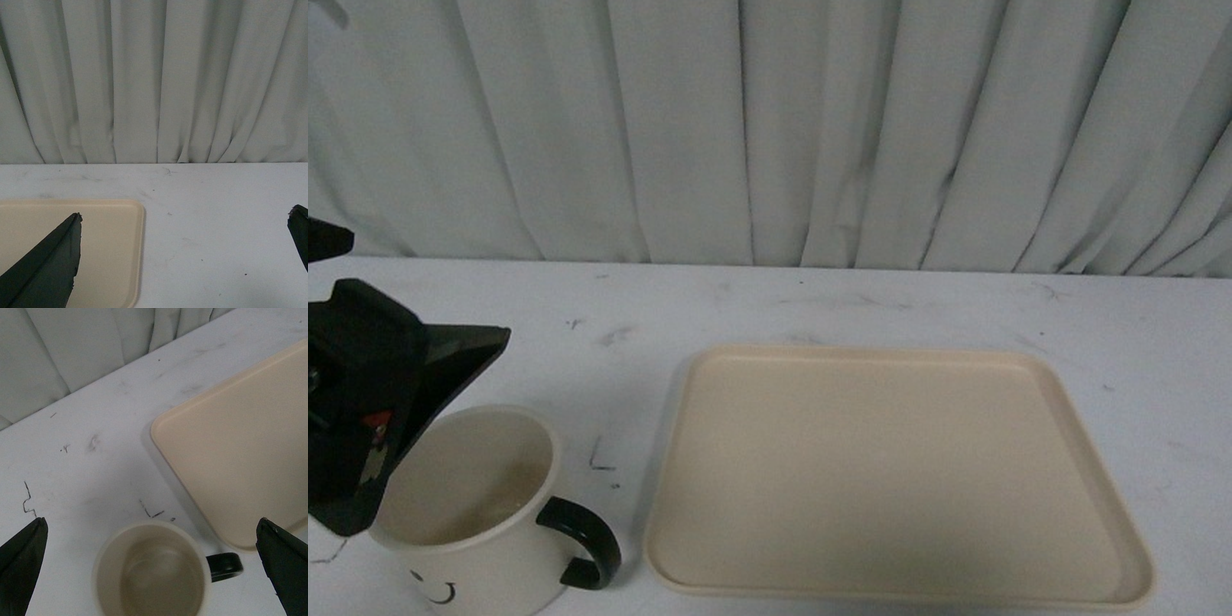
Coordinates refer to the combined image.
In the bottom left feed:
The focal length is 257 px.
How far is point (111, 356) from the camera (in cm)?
41.7
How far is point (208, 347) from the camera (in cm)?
43.3
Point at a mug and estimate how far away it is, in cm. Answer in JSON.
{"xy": [152, 577], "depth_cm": 27.8}
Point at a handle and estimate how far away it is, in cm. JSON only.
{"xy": [225, 564], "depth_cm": 20.6}
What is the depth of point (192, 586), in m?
0.26
